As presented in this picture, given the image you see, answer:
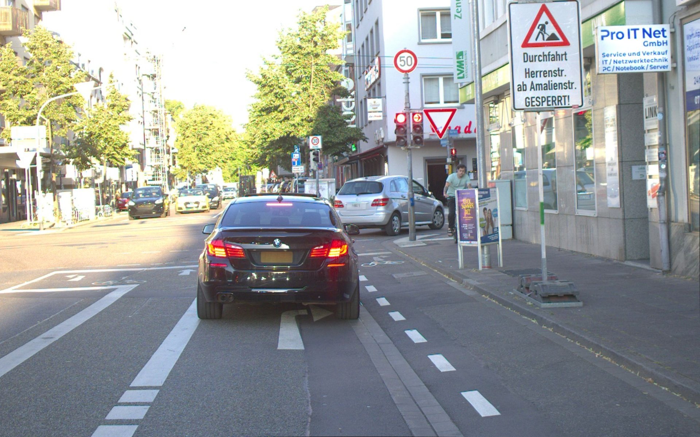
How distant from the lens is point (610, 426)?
7.71m

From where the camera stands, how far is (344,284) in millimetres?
13579

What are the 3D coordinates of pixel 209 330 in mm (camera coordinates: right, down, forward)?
(-1531, 1278, 13853)

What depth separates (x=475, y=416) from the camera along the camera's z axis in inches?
333

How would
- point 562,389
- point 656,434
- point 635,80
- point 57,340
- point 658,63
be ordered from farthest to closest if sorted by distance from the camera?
1. point 635,80
2. point 658,63
3. point 57,340
4. point 562,389
5. point 656,434

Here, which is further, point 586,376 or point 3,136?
point 3,136

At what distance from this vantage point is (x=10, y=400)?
922cm

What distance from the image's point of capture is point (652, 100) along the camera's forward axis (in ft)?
61.8

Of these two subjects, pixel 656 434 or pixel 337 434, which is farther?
pixel 337 434

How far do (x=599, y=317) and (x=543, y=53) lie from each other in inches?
129

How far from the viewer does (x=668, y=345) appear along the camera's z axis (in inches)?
413

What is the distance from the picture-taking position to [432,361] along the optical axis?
11047mm

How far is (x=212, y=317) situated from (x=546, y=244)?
1229 cm

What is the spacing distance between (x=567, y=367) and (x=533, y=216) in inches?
668

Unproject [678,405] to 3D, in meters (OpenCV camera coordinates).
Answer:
(2.14, 1.24, 8.10)

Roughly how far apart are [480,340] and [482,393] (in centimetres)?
279

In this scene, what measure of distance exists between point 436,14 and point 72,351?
49.3 meters

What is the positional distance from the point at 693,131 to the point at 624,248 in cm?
373

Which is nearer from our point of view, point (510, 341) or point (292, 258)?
point (510, 341)

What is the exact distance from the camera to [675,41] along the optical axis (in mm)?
16061

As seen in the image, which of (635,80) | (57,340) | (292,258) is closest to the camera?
(57,340)

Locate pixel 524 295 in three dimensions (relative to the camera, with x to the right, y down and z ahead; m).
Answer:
(2.09, 0.96, 14.78)

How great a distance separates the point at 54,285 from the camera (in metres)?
20.4
